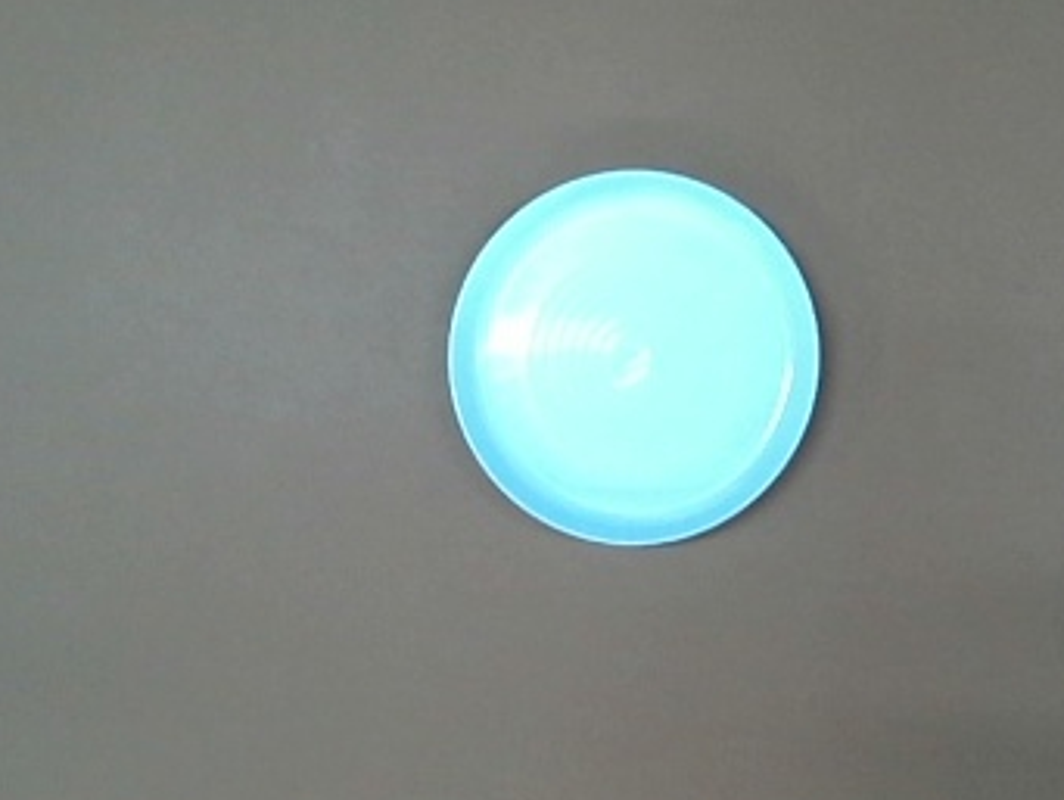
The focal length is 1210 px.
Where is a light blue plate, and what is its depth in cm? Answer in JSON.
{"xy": [633, 337], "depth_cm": 61.2}
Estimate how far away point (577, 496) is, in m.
0.617
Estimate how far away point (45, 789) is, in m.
0.652
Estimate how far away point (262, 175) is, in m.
0.624
